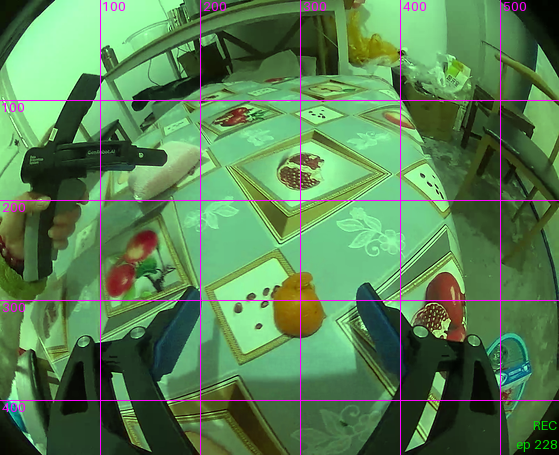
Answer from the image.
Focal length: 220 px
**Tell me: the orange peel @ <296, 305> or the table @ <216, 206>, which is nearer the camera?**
the orange peel

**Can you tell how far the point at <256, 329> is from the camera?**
137 mm

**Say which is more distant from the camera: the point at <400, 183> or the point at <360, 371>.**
the point at <400, 183>

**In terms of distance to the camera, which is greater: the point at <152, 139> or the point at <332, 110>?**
the point at <152, 139>

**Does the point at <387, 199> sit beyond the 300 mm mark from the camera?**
no

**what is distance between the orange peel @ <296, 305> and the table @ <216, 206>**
135 mm

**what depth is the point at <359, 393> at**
96 mm

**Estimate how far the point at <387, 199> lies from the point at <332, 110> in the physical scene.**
211 mm

